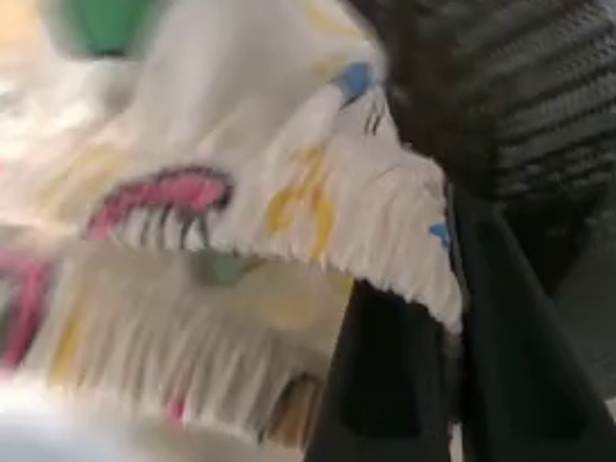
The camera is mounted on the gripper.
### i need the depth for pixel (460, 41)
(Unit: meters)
Pixel (460, 41) sits about 0.634 m away.

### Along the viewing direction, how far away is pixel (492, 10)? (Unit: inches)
23.4 in, roughly.

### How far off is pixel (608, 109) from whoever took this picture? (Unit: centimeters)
Pixel (608, 109) sits about 55.3 cm away.

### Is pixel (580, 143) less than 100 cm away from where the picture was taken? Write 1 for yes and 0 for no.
1

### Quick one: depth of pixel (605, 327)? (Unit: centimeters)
Approximately 41.5 cm.

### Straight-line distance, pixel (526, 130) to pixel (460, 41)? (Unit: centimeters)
The distance is about 9.7 cm.

